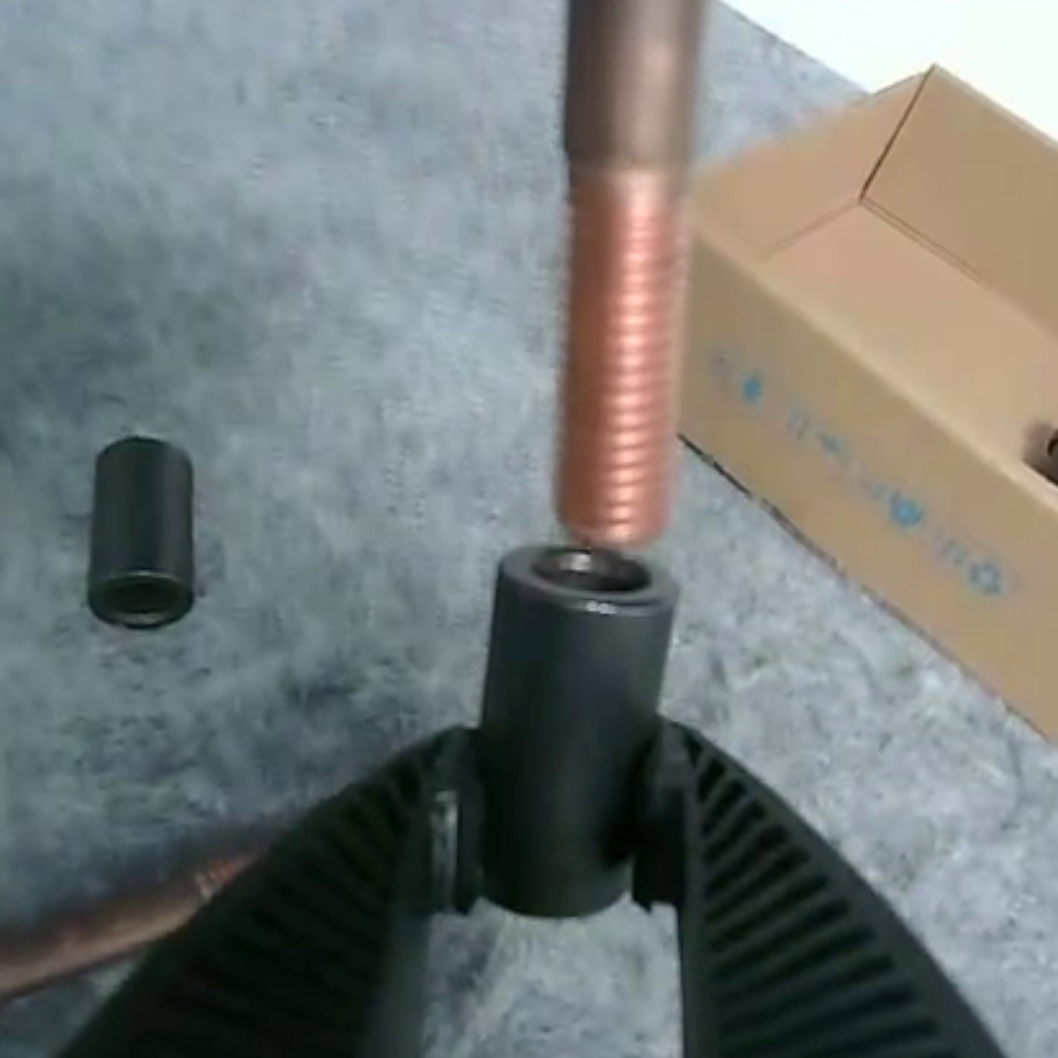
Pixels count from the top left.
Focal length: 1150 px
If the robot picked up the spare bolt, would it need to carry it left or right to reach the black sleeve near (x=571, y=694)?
Right.
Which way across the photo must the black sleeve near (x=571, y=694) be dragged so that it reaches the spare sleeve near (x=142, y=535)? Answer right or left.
Left.
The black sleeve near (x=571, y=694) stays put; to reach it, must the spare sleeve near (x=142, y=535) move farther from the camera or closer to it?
Closer.
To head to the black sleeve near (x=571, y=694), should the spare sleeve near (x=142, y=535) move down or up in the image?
Down.
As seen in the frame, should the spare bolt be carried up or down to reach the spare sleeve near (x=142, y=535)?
Up.
